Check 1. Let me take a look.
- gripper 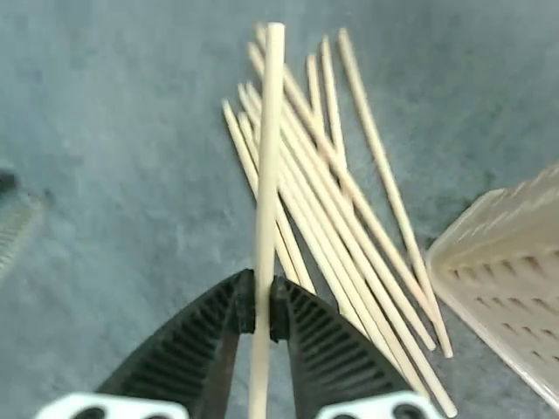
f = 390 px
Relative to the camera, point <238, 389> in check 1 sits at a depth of 8.0 inches.
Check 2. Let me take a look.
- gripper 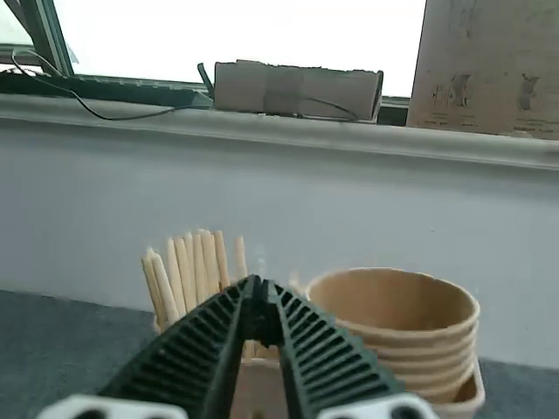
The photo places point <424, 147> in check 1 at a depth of 9.1 inches.
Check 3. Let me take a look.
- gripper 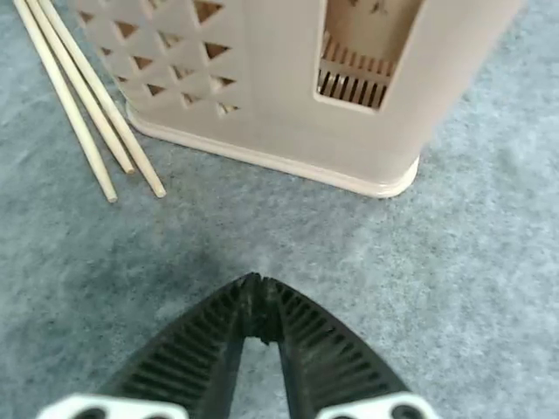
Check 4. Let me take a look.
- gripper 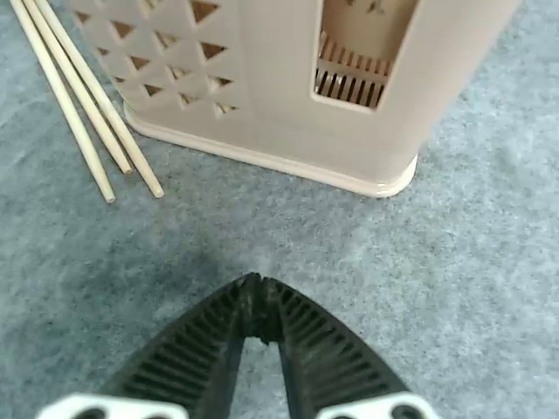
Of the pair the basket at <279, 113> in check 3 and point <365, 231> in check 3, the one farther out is point <365, 231> in check 3.
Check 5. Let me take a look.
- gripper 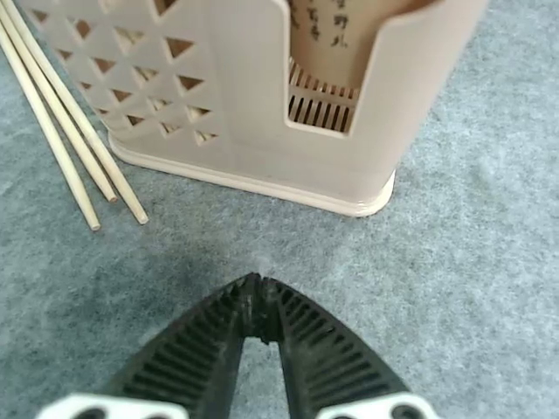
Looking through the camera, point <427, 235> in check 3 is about 6.9 inches away.
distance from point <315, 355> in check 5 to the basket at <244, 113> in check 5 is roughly 3.4 inches
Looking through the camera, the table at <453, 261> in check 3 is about 6.7 inches away.
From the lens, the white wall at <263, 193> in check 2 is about 18.9 inches away.
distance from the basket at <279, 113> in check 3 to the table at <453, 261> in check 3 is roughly 3.8 inches
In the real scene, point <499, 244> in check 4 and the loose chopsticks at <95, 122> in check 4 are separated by 7.6 inches, point to point.
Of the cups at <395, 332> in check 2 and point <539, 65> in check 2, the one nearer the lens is the cups at <395, 332> in check 2.
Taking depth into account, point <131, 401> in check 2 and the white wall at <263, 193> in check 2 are 16.1 inches apart.
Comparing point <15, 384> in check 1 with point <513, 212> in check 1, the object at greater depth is point <15, 384> in check 1.
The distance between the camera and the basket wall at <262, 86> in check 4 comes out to 5.4 inches.
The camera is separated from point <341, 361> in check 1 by 3.6 inches.
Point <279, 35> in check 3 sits 4.5 inches from the camera.
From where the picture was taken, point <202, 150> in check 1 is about 9.1 inches away.
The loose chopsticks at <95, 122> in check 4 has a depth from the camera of 7.4 inches.
